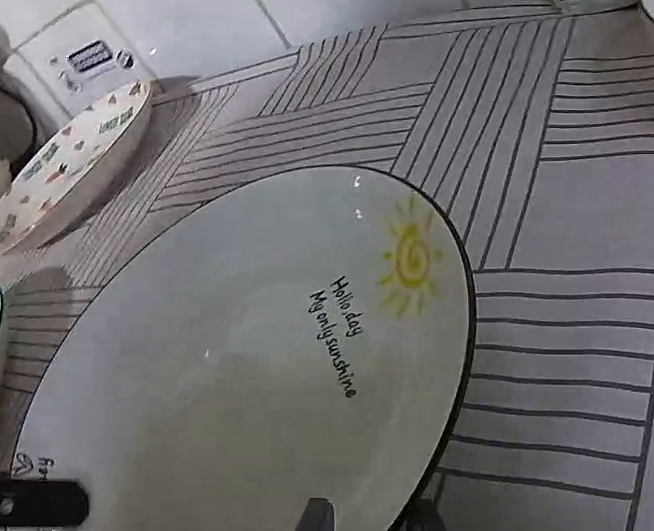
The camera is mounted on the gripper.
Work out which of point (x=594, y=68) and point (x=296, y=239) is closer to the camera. point (x=296, y=239)
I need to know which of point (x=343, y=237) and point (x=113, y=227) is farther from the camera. point (x=113, y=227)
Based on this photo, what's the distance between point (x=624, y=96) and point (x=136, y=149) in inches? about 14.4 in
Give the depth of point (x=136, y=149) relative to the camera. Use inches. about 19.5 in
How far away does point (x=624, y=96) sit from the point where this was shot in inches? about 11.1 in
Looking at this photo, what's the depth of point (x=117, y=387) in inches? about 9.0 in
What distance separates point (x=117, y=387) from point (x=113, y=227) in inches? about 8.9 in
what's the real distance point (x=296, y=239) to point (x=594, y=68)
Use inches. about 7.8 in
